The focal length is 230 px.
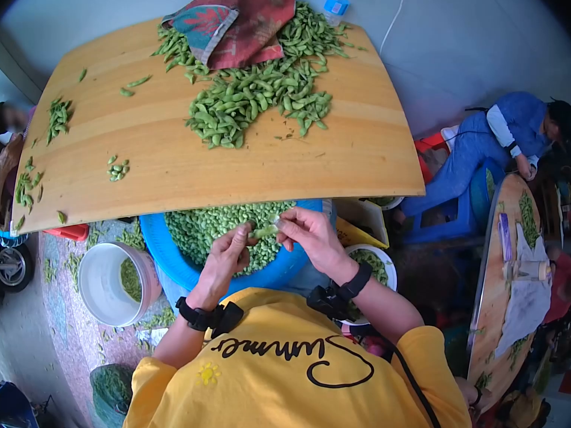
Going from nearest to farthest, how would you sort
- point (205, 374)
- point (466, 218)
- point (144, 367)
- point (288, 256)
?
point (205, 374)
point (144, 367)
point (288, 256)
point (466, 218)

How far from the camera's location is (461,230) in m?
0.883

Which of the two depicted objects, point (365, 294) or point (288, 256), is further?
point (288, 256)

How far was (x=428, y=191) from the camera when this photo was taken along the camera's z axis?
39.27 inches

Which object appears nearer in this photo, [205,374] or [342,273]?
[205,374]

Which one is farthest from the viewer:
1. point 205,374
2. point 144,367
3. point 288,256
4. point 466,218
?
point 466,218

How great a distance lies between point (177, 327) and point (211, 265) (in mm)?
112

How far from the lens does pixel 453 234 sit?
927 millimetres

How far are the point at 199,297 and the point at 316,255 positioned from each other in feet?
0.583

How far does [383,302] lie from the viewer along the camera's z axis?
296 mm

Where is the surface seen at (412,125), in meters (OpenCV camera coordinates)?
(0.740, -0.532, 1.127)

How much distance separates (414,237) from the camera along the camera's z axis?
3.908 ft

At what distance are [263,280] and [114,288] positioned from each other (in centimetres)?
79.7

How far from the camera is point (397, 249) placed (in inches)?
48.52

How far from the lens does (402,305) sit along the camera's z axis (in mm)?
294

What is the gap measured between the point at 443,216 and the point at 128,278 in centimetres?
199.3

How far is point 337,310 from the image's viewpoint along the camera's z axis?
0.327m

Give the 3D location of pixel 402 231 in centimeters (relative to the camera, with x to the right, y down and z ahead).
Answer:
(69.6, 9.2, 123.5)

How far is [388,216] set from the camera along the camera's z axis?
1244 mm

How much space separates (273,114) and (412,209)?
102.2 cm

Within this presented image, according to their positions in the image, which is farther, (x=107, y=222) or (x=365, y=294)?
(x=107, y=222)

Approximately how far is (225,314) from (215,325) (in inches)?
1.09

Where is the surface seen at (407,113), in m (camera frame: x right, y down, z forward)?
(0.704, -0.594, 1.102)
